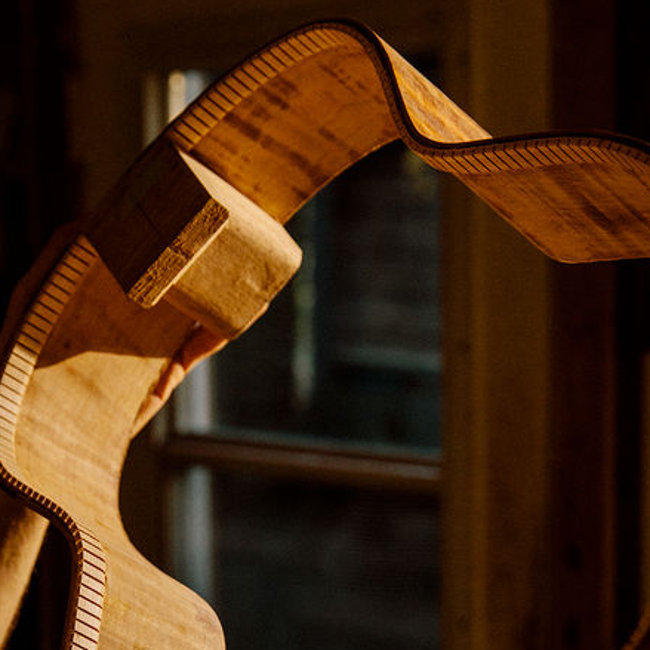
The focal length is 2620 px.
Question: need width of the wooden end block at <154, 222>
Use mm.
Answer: Side to side, the width of the wooden end block at <154, 222> is about 71 millimeters.

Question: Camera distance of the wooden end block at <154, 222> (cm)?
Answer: The wooden end block at <154, 222> appears at a camera distance of 123.7 centimeters.

